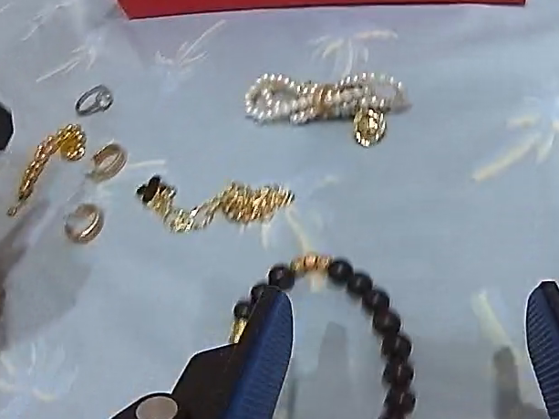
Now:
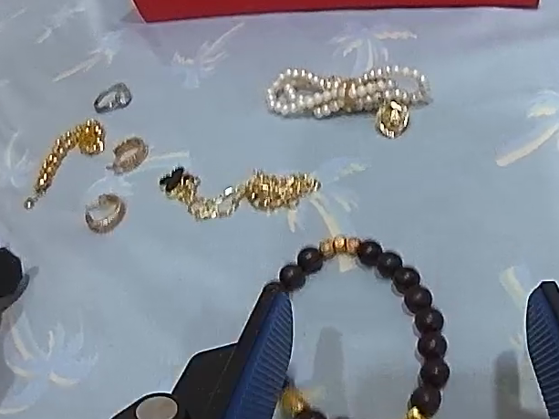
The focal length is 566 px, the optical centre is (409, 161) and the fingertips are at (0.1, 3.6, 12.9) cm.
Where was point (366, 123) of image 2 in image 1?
[343, 131]
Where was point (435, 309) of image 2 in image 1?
[403, 334]
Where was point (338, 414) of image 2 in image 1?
out of view
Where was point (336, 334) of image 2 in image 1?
[306, 357]
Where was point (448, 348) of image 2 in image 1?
[414, 375]
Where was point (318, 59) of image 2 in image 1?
[296, 62]
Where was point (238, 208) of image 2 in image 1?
[212, 221]
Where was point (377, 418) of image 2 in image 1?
out of view
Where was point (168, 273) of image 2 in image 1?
[143, 288]
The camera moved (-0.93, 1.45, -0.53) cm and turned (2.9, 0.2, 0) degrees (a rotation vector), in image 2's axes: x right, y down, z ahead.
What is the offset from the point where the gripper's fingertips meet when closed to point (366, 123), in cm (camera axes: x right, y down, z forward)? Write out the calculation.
In image 1: (343, 131)
Lens distortion: small
Without the rotation = (343, 131) rotated by (-2.9, -0.2, 0) degrees = (341, 160)
Disparity in y = 160 - 123 = 37 px
Pixels from centre = 160 - 161 = -1 px
Depth = (focal length * move down - pixels from centre * move ahead) / disparity = (566 * 1.45 - (-1) * (-0.53)) / 37 = (820.7 - 0.53) / 37 = 820.17 / 37 = 22.2 cm
Right of the camera = (x - centre x) * depth / focal length = (366 - 409) * 22.2 / 566 = -1.7 cm
Down from the camera = (y - centre y) * depth / focal length = (123 - 161) * 22.2 / 566 = -1.5 cm
From the fingertips = (right, down, depth) - fingertips = (-1.7, -1.5, 22.2) - (0.1, 3.6, 12.9) = (-1.8, -5.1, 9.3) cm
If I closed now, would that point be between the fingertips? no
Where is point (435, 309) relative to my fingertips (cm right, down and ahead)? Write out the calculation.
In image 1: (403, 334)
Lens distortion: small
Without the rotation = (403, 334) rotated by (-2.9, -0.2, 0) degrees = (401, 366)
Disparity in y = 366 - 309 = 57 px
Pixels from centre = 366 - 161 = 205 px
Depth = (focal length * move down - pixels from centre * move ahead) / disparity = (566 * 1.45 - 205 * (-0.53)) / 57 = (820.7 - (-108.65)) / 57 = 929.35 / 57 = 16.3 cm
Right of the camera = (x - centre x) * depth / focal length = (435 - 409) * 16.3 / 566 = 0.7 cm
Down from the camera = (y - centre y) * depth / focal length = (309 - 161) * 16.3 / 566 = 4.3 cm
From the fingertips = (right, down, depth) - fingertips = (0.7, 4.3, 16.3) - (0.1, 3.6, 12.9) = (0.6, 0.7, 3.4) cm
If I closed now, would that point be between the fingertips? no
